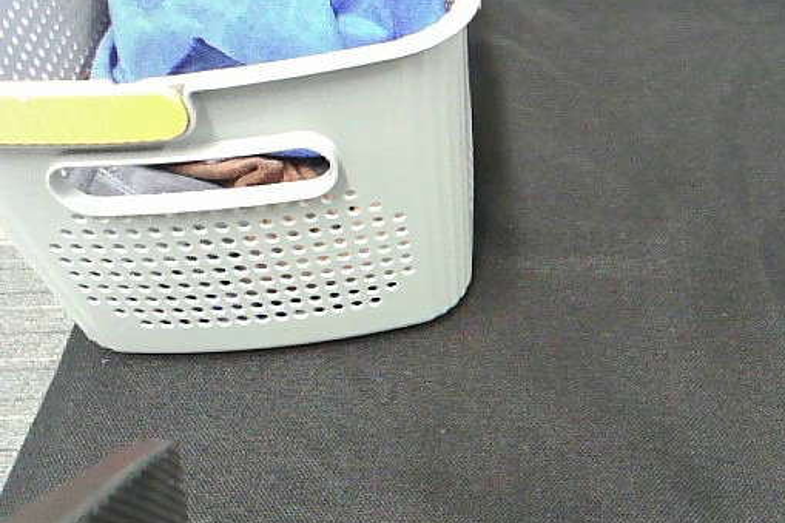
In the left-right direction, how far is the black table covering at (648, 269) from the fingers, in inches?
right by 4.1 in
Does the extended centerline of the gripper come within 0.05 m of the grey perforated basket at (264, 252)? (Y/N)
N
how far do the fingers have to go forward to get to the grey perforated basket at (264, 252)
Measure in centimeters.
25.9 cm
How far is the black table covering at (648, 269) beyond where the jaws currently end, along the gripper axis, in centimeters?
34.8 cm
